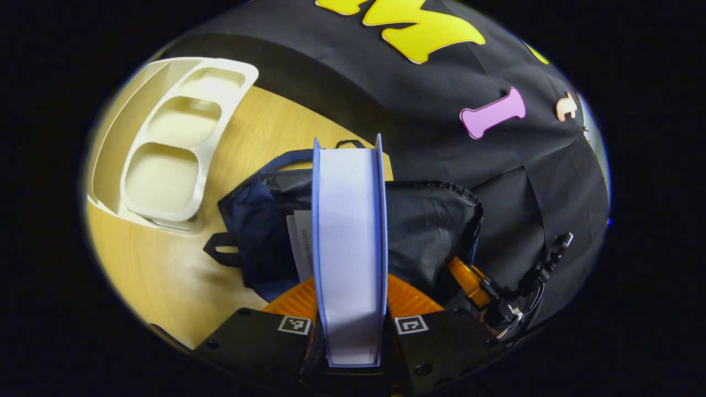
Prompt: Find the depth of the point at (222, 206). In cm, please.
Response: 21.4 cm

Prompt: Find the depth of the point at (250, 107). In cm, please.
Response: 31.4 cm

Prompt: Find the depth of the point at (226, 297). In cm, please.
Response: 17.0 cm

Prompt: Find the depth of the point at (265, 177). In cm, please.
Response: 25.8 cm

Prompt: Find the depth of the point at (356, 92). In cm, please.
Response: 39.2 cm

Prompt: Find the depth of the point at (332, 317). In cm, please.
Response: 8.9 cm

